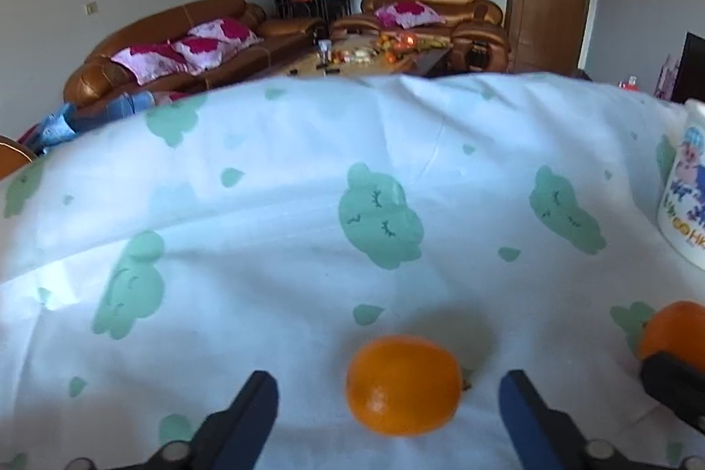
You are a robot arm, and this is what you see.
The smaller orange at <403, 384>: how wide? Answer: Approx. 3.9 centimetres.
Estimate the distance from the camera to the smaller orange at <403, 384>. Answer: Approx. 11.2 centimetres.
